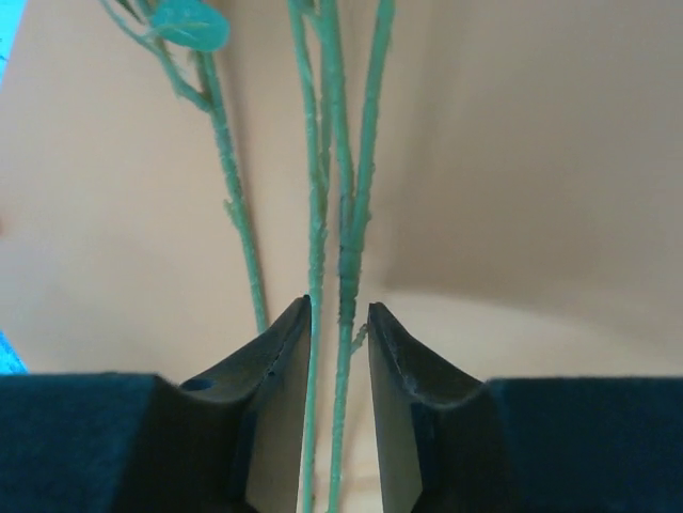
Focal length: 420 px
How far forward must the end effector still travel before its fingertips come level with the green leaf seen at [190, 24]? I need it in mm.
Looks like 55 mm.
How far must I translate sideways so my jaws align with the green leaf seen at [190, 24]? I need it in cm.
My estimate is 4.6 cm to the left.
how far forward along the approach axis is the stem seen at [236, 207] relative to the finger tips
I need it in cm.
4.7 cm along the approach axis.
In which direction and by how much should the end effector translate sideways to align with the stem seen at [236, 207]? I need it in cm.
Approximately 4.4 cm to the left.
